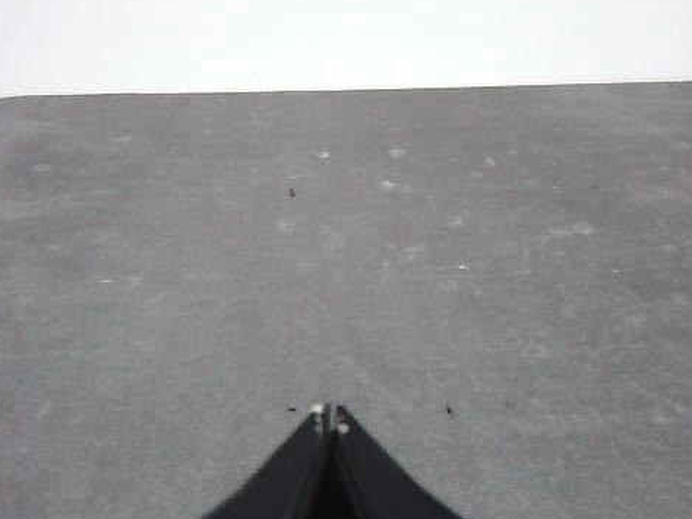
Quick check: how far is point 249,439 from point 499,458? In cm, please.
My estimate is 11.0 cm.
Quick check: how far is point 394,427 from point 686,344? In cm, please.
My estimate is 17.1 cm.
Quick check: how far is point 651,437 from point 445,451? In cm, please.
My estimate is 9.2 cm.
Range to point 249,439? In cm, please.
I'd estimate 29.2 cm.
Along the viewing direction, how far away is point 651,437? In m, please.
Estimated at 0.295 m.
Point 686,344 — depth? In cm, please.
35.5 cm.
